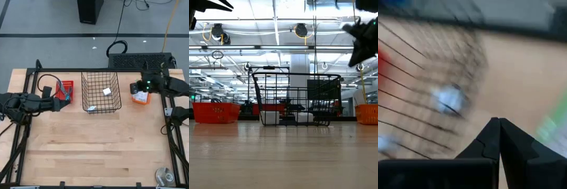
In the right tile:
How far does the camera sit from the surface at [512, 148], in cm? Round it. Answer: Roughly 7 centimeters.
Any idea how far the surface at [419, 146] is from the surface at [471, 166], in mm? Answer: Best guess: 316 millimeters.
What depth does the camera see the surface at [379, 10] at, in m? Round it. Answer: Somewhere near 0.54 meters.
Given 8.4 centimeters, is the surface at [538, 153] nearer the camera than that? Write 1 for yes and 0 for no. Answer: 1
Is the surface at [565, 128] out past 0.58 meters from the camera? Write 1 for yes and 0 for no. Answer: 0
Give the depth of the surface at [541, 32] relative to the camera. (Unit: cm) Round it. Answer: Its depth is about 30 centimeters.
